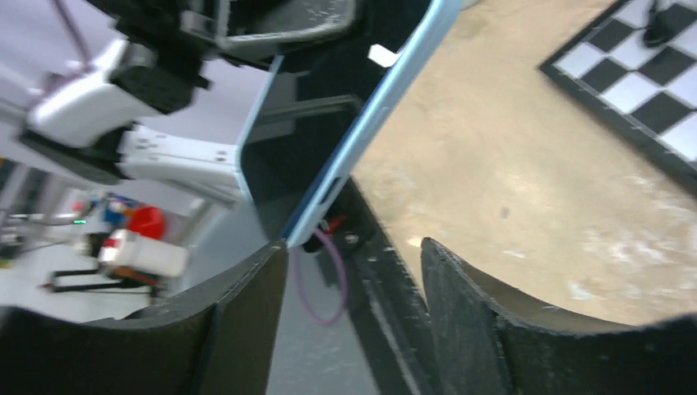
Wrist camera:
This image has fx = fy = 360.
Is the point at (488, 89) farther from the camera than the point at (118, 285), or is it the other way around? the point at (118, 285)
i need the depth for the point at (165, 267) approximately 86.3 cm
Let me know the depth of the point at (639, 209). approximately 33.0 cm
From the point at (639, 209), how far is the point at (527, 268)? approximately 11.6 cm
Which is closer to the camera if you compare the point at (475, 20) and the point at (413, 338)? the point at (413, 338)
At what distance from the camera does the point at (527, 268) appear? approximately 37.9 cm
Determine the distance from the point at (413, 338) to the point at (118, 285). approximately 192.7 cm
